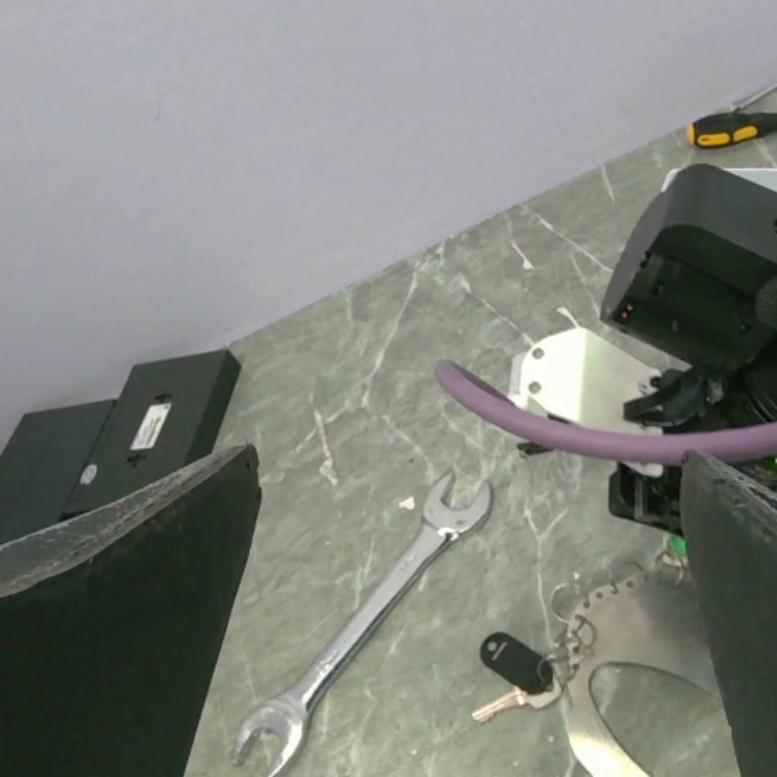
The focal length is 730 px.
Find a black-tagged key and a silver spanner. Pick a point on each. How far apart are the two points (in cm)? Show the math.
Black-tagged key: pixel (521, 666), depth ~ 42.0 cm
Silver spanner: pixel (277, 717), depth ~ 43.5 cm
Gap across the image ~ 15.1 cm
Depth gap = 43.5 - 42.0 = 1.5 cm
Distance = sqrt(gap across the image**2 + depth gap**2) = sqrt(15.1**2 + 1.5**2) = 15.2 cm
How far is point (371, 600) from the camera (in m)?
0.473
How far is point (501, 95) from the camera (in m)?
0.654
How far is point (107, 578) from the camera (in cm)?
9.1
